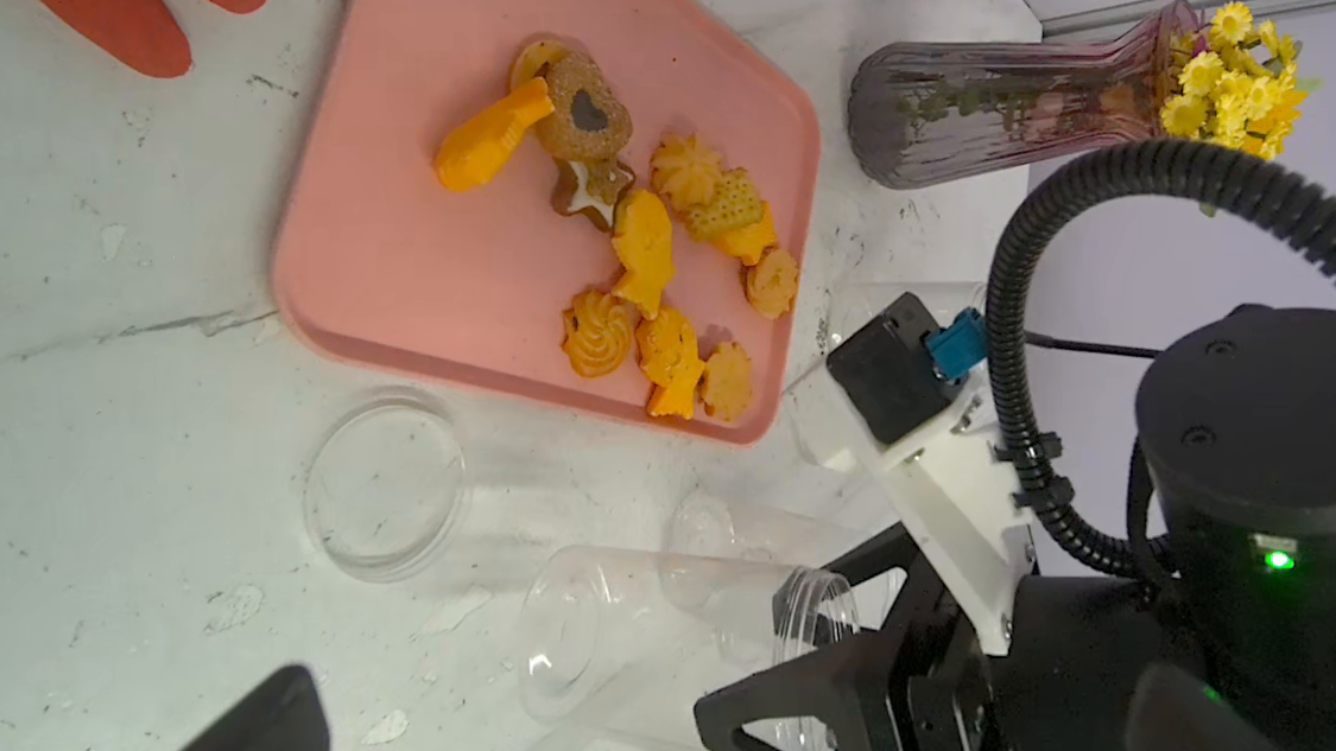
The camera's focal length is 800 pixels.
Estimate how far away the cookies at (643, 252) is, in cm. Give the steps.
Real size ≈ 5.8 cm
Edges: (642, 190), (645, 309)
Apparent size = √((645 - 642)² + (309 - 190)²) = 119 px
Depth = focal length · real size / apparent size = 800 · 5.8 / 119 = 39.0 cm
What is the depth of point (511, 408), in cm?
37.7
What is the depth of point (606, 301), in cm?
40.3
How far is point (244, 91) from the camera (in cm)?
28.9
